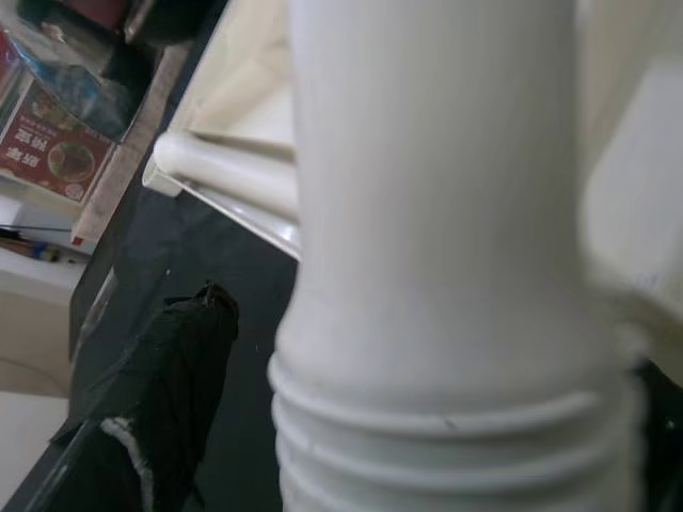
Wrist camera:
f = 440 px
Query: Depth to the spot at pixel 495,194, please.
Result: 0.047 metres
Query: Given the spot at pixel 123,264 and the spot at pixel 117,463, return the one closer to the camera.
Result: The spot at pixel 117,463
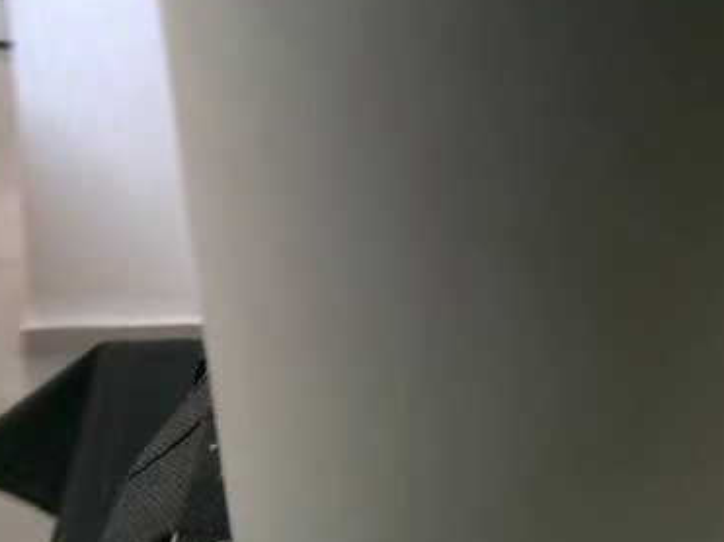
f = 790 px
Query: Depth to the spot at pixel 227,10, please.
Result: 0.054 metres
